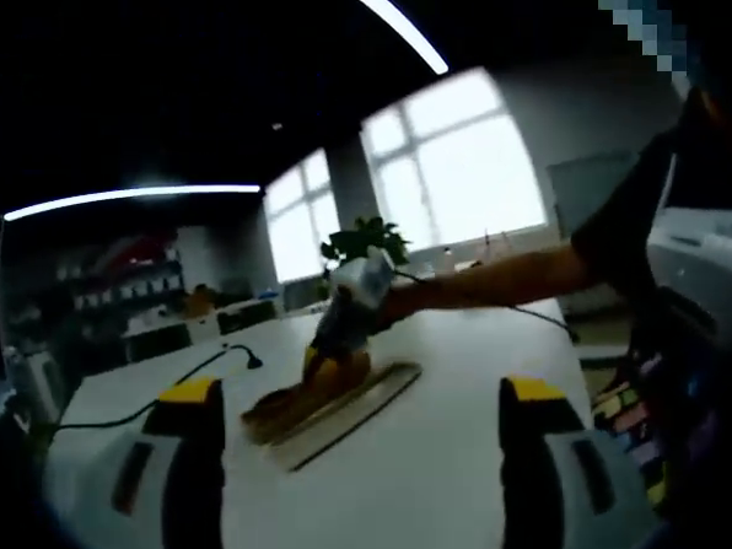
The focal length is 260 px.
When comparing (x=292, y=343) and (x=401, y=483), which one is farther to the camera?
(x=292, y=343)

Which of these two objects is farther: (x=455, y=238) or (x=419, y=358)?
(x=455, y=238)

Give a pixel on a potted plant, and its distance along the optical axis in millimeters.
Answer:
(362, 238), 1055 millimeters

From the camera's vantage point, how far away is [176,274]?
3.802 metres

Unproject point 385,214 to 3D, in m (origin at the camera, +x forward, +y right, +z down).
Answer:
(2.854, 0.216, -0.680)

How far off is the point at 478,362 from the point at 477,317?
0.235 metres

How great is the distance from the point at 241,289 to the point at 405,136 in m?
2.823

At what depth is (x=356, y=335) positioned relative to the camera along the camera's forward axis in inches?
13.56

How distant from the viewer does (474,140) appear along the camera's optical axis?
2094 mm

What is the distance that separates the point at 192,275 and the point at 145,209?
165.9cm

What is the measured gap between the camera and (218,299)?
2928 millimetres

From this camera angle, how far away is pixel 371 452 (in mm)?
201

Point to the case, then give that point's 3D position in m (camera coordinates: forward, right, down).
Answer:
(354, 407), at (0.295, -0.014, 0.168)

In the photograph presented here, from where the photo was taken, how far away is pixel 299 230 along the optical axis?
12.550 feet

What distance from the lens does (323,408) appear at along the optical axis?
306 mm

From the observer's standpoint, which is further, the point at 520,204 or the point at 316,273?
the point at 316,273

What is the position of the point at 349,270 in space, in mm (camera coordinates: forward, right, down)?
(333, -21, -5)

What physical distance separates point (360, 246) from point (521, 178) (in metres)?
1.821

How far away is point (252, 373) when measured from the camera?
0.474 m
